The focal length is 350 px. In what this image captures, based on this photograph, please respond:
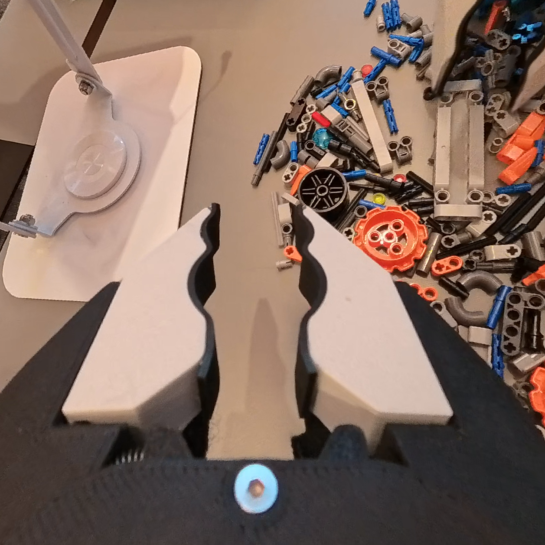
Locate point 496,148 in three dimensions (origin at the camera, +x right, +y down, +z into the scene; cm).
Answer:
(13.0, -7.3, 20.5)

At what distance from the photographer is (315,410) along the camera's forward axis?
0.249ft

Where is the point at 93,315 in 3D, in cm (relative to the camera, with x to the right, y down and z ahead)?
(-4.3, 1.0, 8.2)

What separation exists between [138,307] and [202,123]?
8.97 inches

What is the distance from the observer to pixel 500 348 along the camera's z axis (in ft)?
0.595

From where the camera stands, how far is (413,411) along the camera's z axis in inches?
2.60

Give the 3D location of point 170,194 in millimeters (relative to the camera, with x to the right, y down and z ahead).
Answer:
(-80, -61, 262)

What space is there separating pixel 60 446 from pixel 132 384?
1.4cm

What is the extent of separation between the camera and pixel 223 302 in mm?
236

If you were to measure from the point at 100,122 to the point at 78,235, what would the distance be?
10.4 cm

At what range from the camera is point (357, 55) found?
245 mm

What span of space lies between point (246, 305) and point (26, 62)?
377 mm

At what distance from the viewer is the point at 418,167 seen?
0.716ft

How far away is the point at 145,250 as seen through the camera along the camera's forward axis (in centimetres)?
25.8

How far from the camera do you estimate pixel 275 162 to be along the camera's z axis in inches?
9.35

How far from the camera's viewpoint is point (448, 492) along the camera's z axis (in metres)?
0.056
